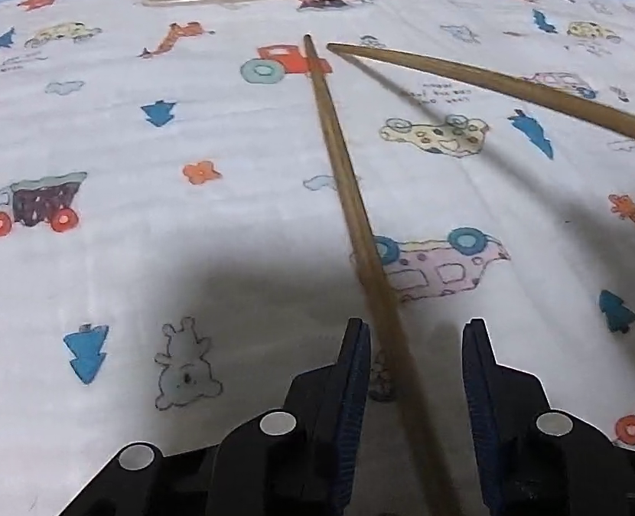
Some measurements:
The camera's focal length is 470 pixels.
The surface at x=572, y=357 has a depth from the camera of 14 centimeters.
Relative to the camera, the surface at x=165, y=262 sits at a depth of 15 centimeters.
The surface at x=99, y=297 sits 14 centimeters from the camera.
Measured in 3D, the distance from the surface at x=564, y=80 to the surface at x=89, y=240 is 26 centimeters.
